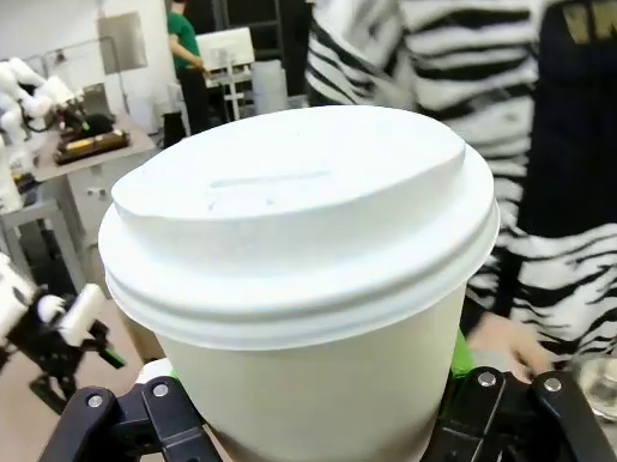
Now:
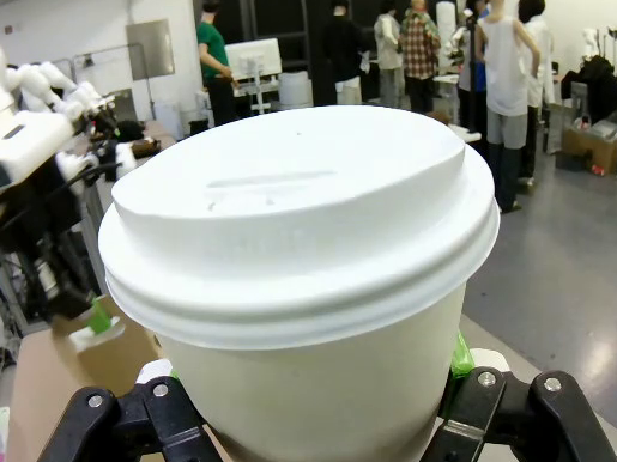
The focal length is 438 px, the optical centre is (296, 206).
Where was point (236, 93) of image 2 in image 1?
[209, 84]
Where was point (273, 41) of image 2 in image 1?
[245, 30]
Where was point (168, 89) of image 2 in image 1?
[140, 82]
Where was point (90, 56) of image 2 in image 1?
[62, 52]
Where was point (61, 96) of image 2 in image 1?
[31, 92]
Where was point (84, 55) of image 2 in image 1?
[56, 51]
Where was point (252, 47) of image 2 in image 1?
[223, 36]
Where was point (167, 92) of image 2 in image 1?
[139, 85]
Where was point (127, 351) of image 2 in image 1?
hidden
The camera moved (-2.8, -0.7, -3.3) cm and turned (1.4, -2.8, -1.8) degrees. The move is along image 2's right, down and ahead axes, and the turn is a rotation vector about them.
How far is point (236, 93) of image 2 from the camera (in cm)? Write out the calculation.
Same point in image 1: (209, 84)
Lens distortion: small
With the camera's turn undone = (209, 84) rotated by (-1.4, 2.8, 1.8) degrees = (235, 94)
Parallax in x = 235 − 236 = -1 px, too small to triangulate
Estimated depth ≈ 497.6 cm
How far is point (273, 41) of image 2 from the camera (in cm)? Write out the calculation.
Same point in image 1: (245, 30)
Lens distortion: too large to triangulate
Estimated depth ≈ 498.0 cm
